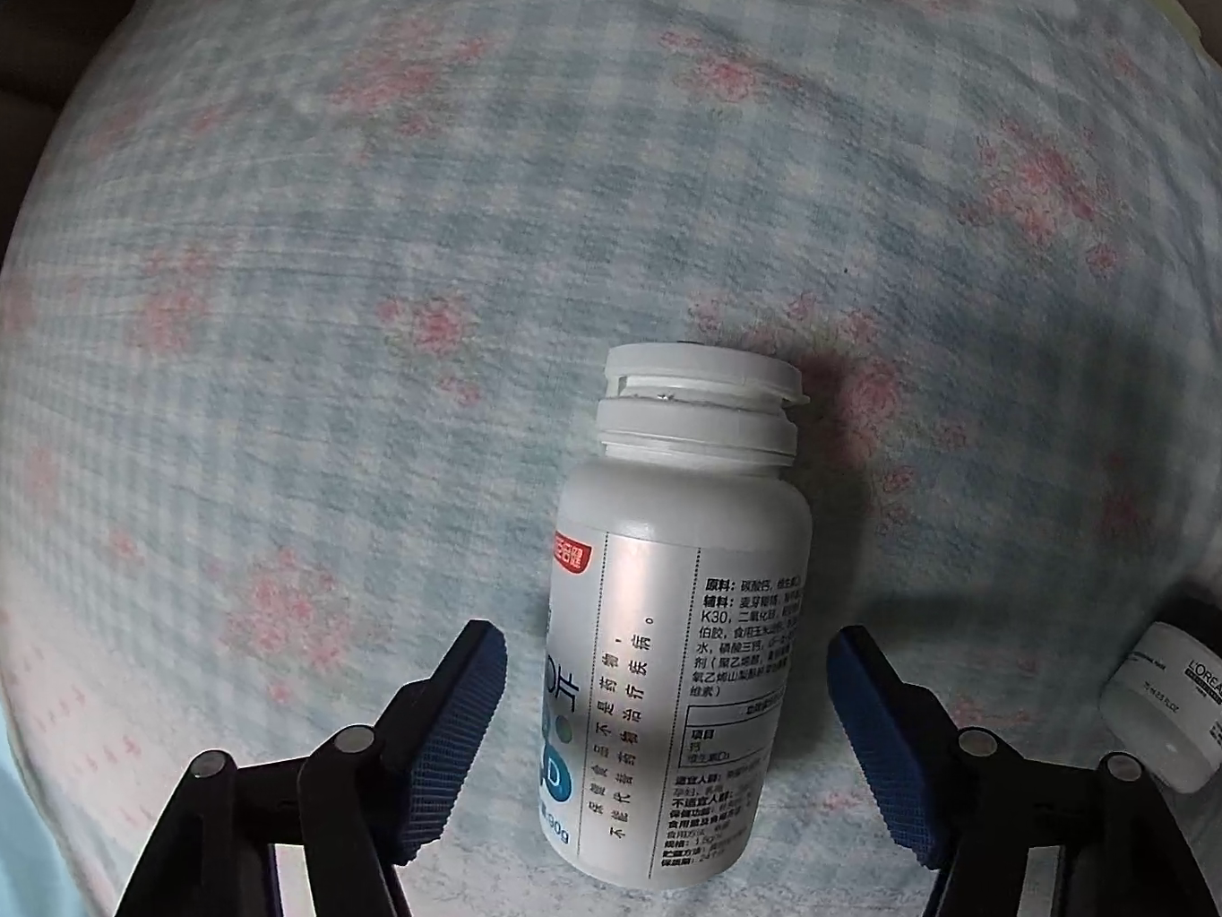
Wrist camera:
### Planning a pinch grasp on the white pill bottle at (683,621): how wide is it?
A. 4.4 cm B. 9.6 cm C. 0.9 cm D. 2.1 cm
A.

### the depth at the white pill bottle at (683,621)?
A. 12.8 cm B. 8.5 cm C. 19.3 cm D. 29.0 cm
B.

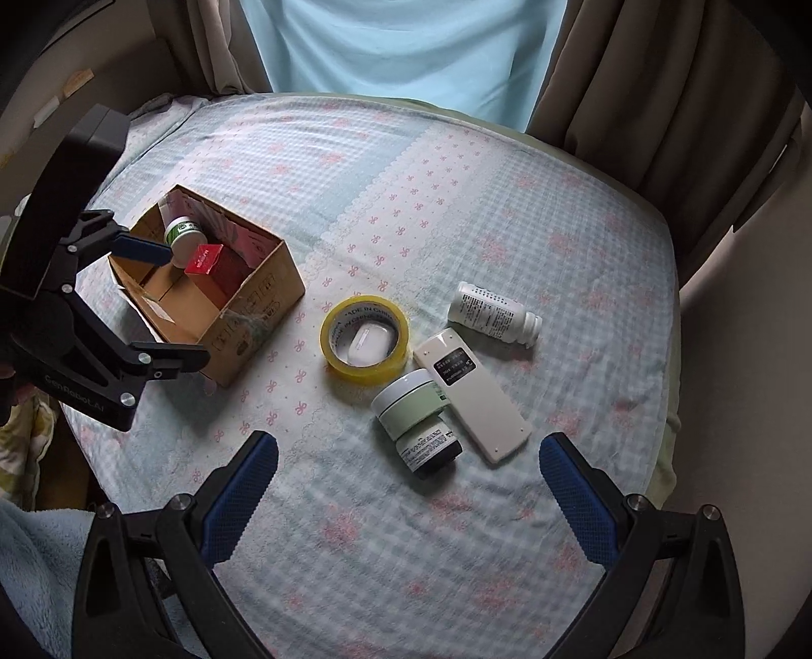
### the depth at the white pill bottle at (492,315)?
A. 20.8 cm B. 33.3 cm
B.

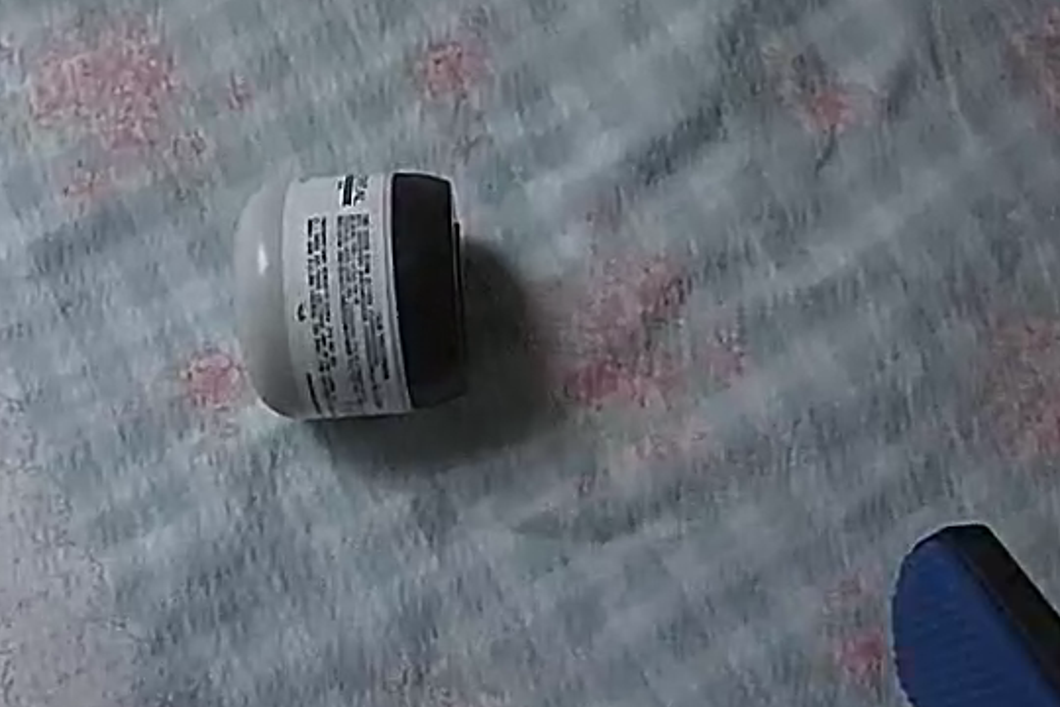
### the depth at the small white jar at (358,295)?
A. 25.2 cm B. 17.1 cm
A.

